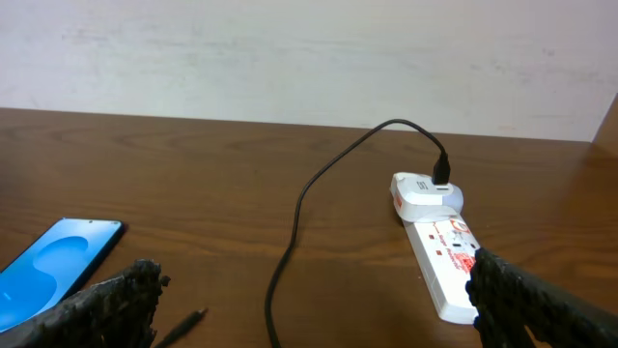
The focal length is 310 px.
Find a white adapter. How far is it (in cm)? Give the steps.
Pixel: (428, 203)
Opposite edges: (416, 255), (471, 233)
Span in pixels = √((471 - 416)² + (255 - 233)²) = 59 px
True span ≈ 6.2 cm
Depth = focal length × true span / span in pixels = 310 × 6.2 / 59 = 32.6 cm
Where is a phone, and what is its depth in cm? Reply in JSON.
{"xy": [52, 269], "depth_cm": 27.9}
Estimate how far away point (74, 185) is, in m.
0.40
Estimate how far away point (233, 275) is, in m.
0.29
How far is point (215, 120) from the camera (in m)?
0.60
